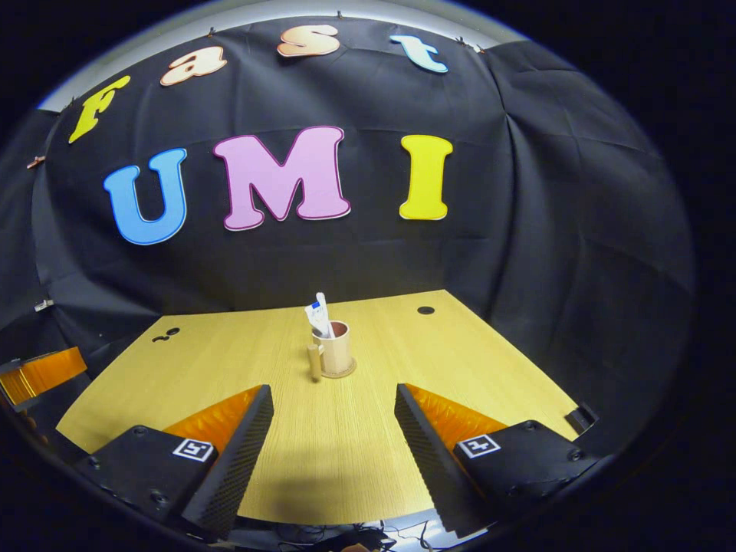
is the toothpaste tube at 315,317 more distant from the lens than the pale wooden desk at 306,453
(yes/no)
Yes

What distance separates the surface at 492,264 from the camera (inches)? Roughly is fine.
33in

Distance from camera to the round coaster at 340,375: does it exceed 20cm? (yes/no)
Yes

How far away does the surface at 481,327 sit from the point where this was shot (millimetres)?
615mm

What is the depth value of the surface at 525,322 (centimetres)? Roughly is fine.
75cm

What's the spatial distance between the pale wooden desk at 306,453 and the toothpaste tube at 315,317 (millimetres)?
280mm

